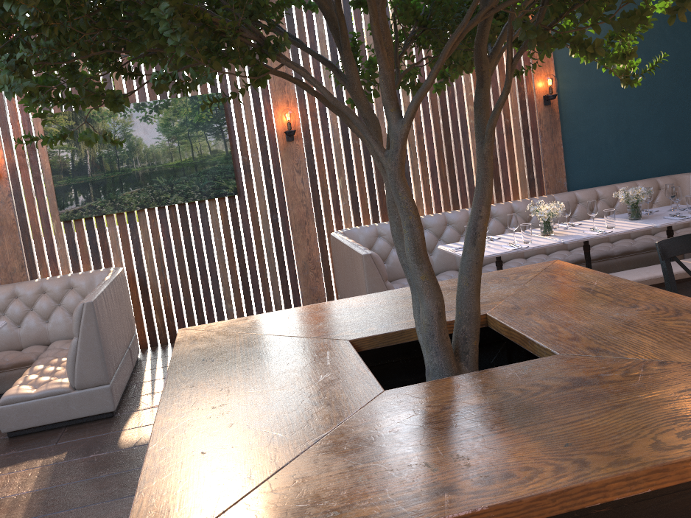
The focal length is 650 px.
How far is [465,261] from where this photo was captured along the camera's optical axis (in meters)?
2.05

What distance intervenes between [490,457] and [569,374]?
0.47 meters

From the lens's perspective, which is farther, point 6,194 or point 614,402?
point 6,194

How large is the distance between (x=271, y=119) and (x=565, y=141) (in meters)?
3.16

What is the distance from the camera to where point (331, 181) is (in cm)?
650

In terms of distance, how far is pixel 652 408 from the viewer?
4.87 feet

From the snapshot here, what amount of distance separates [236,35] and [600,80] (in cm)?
619

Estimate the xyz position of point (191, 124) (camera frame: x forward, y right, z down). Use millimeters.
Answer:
(6103, -1458, -1272)

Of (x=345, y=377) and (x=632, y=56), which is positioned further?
(x=632, y=56)

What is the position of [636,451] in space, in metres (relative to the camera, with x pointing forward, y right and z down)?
(1.32, 0.57, 0.38)

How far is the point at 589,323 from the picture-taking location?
2.12m

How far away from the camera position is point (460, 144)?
22.0 ft

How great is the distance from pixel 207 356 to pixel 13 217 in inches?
177

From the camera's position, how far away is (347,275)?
562 centimetres

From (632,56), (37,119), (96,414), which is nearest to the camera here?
(632,56)

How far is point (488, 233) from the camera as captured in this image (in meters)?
6.61

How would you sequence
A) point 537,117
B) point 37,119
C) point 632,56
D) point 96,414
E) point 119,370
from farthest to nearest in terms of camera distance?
1. point 537,117
2. point 37,119
3. point 119,370
4. point 96,414
5. point 632,56

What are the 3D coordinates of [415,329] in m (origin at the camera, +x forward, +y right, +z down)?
(2.35, 0.25, 0.25)

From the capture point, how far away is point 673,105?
7125 millimetres

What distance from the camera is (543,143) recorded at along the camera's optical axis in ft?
22.5

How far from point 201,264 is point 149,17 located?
4912mm

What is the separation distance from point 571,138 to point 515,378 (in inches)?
228

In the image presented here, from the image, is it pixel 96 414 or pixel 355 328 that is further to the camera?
pixel 96 414
